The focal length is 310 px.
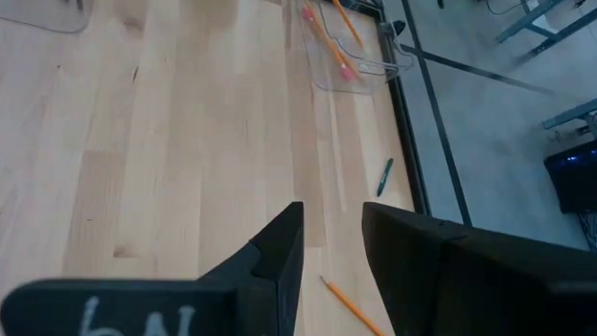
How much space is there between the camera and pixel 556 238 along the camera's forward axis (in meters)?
2.27

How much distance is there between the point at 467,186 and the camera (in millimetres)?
2058

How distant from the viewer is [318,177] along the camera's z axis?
512 millimetres

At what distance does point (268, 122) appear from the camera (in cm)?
51.1

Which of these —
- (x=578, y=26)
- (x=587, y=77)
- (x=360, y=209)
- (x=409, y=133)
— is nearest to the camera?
(x=360, y=209)

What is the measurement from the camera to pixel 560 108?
3.06m

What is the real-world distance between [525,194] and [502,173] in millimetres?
248

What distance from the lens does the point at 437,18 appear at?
2.71 meters

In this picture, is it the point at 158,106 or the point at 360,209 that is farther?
the point at 360,209

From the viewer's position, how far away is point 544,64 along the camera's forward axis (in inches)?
128.86

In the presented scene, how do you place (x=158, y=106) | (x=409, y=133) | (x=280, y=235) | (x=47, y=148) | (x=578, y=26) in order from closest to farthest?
(x=280, y=235)
(x=47, y=148)
(x=158, y=106)
(x=409, y=133)
(x=578, y=26)

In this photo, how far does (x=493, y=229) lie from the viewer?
202.0cm

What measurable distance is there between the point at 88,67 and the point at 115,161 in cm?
14.3

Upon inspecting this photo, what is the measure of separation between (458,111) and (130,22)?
237.5 centimetres

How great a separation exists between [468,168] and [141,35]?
2.19 meters

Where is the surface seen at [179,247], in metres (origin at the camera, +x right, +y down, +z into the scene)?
(-0.148, 0.099, 0.387)

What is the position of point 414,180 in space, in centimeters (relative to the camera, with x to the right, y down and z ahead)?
(22.0, 2.4, 58.7)

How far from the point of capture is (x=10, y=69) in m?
0.38

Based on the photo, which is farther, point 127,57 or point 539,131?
point 539,131

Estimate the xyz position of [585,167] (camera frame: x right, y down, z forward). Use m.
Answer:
(2.194, -0.007, 2.346)

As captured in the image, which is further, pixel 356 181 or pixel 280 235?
pixel 356 181

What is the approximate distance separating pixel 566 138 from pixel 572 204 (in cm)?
85.1

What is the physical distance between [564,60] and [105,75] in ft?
15.09
